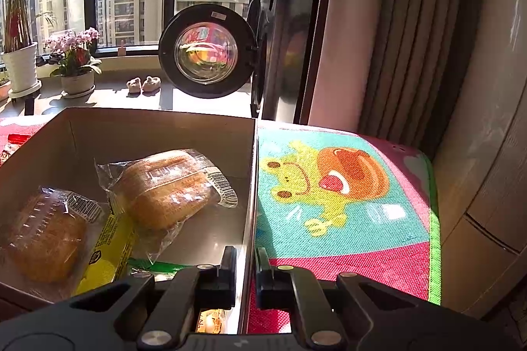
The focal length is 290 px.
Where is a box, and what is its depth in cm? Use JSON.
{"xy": [59, 156], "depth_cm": 24.0}
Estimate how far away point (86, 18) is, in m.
1.864
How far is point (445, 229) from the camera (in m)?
0.436
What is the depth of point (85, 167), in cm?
26.4
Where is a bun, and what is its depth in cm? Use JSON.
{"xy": [161, 190], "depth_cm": 19.5}
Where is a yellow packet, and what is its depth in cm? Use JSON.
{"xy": [111, 252], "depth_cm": 17.4}
